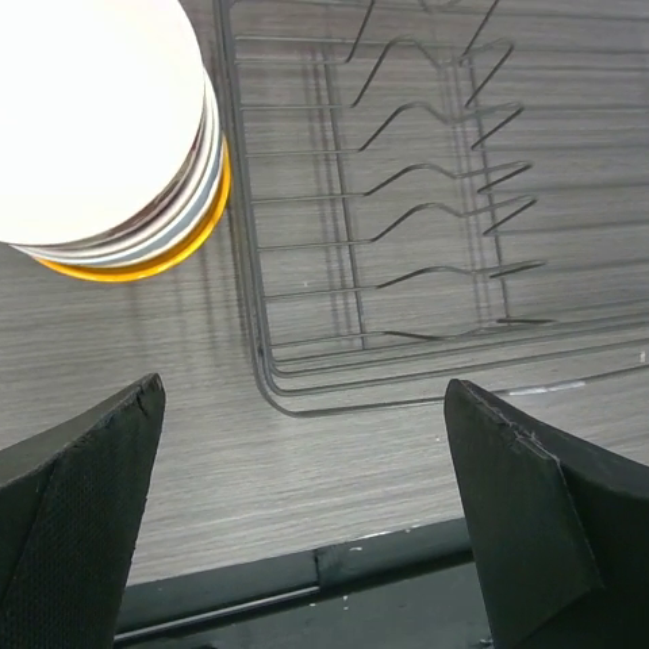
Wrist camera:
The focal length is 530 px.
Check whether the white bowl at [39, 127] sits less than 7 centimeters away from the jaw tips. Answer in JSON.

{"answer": false}

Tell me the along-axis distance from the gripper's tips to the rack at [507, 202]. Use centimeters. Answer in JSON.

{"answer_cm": 24.3}

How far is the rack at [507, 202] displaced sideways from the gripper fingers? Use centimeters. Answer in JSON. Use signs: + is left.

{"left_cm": -14.5}

